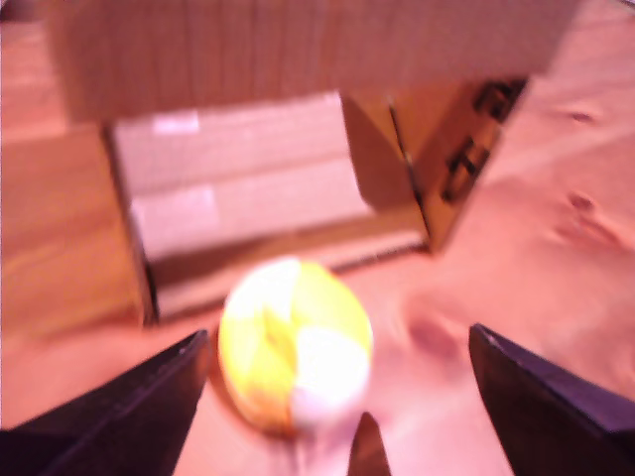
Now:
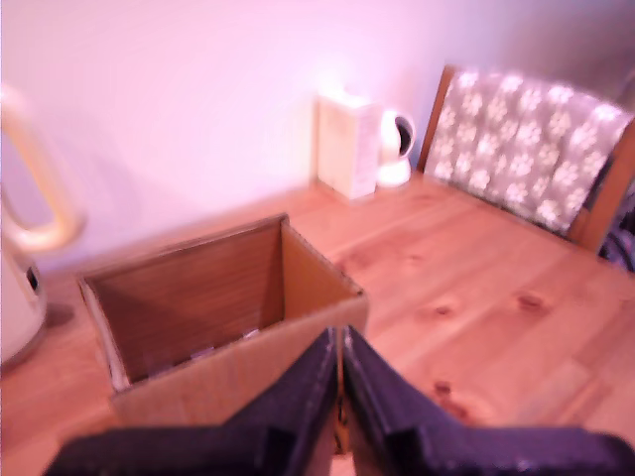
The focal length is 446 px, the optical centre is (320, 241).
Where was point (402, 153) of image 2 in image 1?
out of view
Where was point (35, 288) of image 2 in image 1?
out of view
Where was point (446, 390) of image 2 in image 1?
[588, 207]
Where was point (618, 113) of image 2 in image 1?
out of view
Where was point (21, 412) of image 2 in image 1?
out of view
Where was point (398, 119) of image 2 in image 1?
out of view
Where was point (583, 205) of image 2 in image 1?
out of view
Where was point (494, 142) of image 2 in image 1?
out of view
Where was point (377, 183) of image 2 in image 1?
out of view
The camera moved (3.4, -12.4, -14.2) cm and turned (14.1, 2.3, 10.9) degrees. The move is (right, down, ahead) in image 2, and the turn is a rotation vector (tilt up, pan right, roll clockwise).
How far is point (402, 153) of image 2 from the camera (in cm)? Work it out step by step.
Same point in image 1: out of view, so can't triangulate
Estimated depth: about 73.7 cm
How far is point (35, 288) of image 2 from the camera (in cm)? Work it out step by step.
Same point in image 1: out of view, so can't triangulate
Estimated depth: about 44.7 cm
